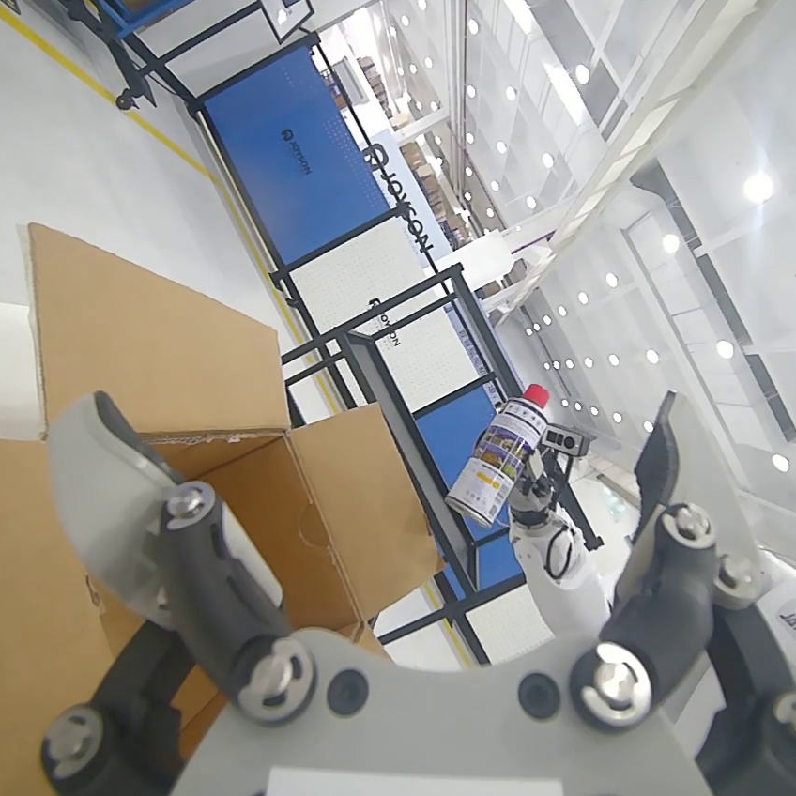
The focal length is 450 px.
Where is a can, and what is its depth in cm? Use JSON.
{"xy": [514, 432], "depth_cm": 55.6}
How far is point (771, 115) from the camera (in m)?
4.389
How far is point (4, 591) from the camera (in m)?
0.157
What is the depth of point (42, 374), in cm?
21.6
